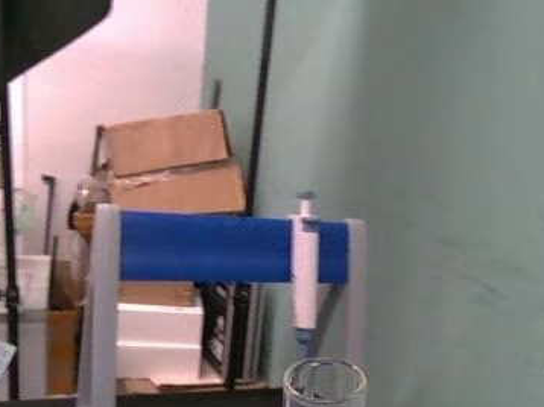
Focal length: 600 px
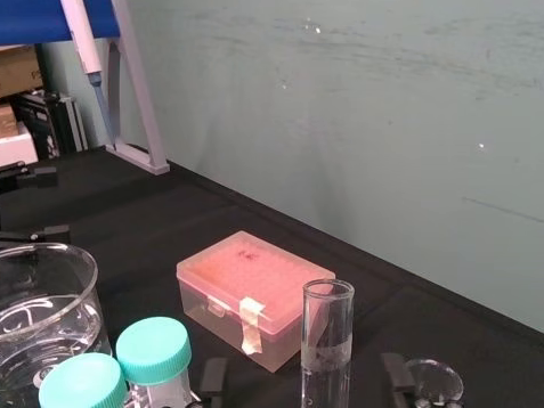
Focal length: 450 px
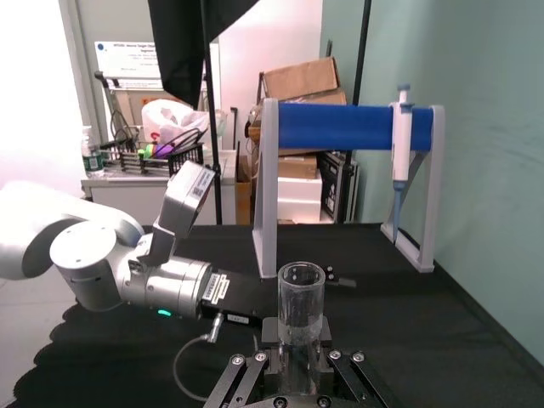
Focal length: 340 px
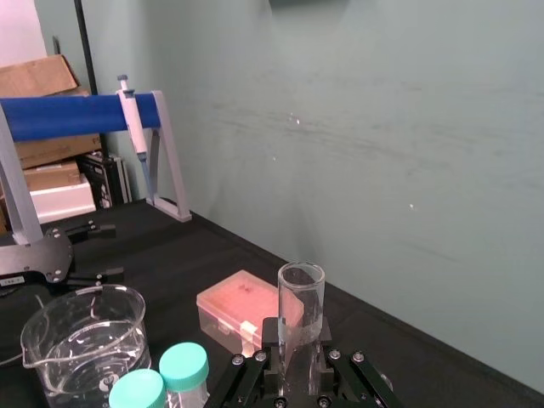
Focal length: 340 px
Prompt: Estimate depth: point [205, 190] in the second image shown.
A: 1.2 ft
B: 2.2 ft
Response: B

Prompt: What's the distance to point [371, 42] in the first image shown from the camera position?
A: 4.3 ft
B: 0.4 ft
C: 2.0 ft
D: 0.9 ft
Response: A

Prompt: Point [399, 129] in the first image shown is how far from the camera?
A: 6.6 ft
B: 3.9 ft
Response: B

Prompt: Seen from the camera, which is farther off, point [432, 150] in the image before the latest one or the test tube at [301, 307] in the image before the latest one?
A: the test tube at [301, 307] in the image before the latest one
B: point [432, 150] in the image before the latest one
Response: B

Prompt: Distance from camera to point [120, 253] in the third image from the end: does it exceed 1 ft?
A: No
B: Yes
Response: B

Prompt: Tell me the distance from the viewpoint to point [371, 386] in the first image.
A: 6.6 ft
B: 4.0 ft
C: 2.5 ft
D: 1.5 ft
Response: B

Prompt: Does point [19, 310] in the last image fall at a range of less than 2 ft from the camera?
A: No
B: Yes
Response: B

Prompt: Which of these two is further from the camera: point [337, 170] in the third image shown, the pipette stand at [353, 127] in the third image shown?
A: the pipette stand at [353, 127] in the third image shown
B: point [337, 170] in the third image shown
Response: B

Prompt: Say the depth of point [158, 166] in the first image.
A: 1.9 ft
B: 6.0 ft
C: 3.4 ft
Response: B

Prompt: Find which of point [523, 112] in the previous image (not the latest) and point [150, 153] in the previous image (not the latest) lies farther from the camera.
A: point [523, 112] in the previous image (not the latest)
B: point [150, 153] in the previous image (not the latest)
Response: B

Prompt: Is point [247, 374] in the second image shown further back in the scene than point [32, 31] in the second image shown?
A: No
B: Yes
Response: A

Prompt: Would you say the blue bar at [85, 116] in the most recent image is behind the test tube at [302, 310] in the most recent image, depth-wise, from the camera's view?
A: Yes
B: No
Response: A

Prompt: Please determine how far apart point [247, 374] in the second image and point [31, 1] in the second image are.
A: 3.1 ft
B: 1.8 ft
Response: B

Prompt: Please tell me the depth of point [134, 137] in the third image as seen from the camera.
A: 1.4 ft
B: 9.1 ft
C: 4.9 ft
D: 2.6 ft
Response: C

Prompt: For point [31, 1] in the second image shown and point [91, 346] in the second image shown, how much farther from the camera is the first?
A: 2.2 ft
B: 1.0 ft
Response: B

